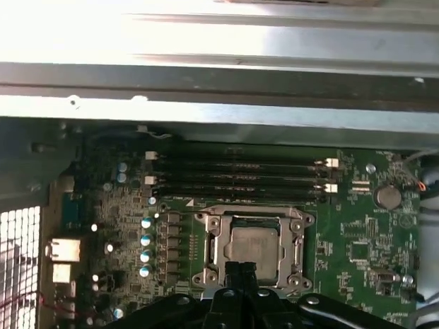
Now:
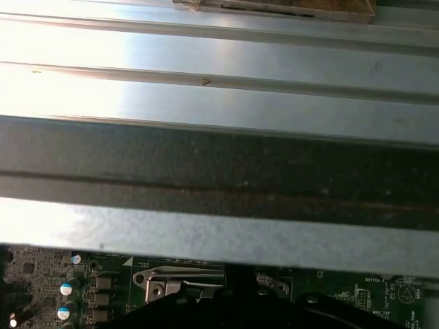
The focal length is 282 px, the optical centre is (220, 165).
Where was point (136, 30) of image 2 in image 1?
[182, 20]
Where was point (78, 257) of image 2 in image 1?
[153, 199]
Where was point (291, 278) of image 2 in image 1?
[316, 211]
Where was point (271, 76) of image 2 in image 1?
[294, 54]
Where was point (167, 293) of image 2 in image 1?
[222, 224]
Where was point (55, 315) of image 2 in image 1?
[138, 244]
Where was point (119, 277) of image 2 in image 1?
[184, 215]
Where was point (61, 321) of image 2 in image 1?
[142, 248]
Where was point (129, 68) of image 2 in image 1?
[178, 53]
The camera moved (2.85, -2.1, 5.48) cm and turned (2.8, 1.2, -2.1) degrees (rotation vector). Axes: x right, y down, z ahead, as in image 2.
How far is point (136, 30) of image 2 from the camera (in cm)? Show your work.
Same point in image 1: (182, 20)
Lens distortion: small
Corrected for the turn = (182, 20) rotated by (-2.8, -1.2, 2.1) degrees = (182, 35)
Parallax in x = 182 - 136 = 46 px
Pixels from centre = 182 - 220 = -38 px
Depth = (focal length * move right - pixels from centre * move ahead) / parallax = (282 * 2.85 - (-38) * 5.48) / 46 = (803.7 - (-208.24)) / 46 = 1011.94 / 46 = 22.0 cm
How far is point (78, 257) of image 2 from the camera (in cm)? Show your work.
Same point in image 1: (153, 199)
Lens distortion: small
Corrected for the turn = (153, 199) rotated by (-2.8, -1.2, 2.1) degrees = (145, 211)
Parallax in x = 145 - 78 = 67 px
Pixels from centre = 145 - 220 = -75 px
Depth = (focal length * move right - pixels from centre * move ahead) / parallax = (282 * 2.85 - (-75) * 5.48) / 67 = (803.7 - (-411)) / 67 = 1214.7 / 67 = 18.1 cm
